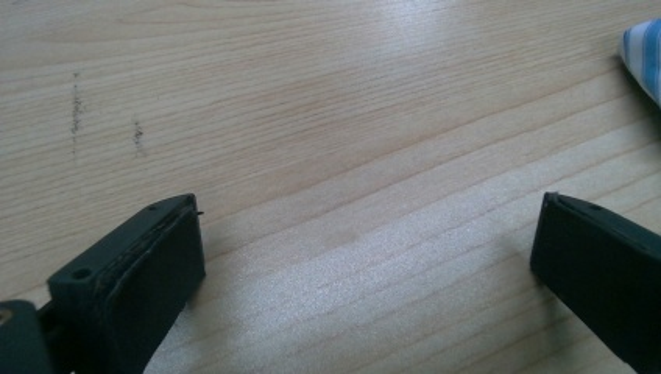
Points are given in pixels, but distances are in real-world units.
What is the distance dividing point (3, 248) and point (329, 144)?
0.103 metres

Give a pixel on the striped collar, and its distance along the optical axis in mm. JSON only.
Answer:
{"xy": [643, 58], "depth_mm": 115}

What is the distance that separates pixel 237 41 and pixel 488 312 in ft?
0.429

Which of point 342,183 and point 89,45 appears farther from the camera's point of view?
point 89,45

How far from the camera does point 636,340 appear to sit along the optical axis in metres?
0.061

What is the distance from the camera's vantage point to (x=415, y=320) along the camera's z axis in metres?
0.090

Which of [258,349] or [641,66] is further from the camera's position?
[641,66]

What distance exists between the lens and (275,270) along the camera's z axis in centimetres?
9.6

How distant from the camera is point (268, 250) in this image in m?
0.098

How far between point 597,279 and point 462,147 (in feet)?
0.185

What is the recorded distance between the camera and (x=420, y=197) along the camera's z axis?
105mm

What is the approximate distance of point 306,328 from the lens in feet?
0.293

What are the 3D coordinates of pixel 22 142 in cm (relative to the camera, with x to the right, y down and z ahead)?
(-10.6, -1.5, 11.6)

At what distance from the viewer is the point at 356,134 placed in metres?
0.116

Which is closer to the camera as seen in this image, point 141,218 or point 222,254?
point 141,218

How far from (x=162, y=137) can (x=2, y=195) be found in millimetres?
52

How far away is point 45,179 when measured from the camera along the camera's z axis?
0.109m

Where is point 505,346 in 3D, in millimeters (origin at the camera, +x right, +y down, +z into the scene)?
(45, 41, 87)
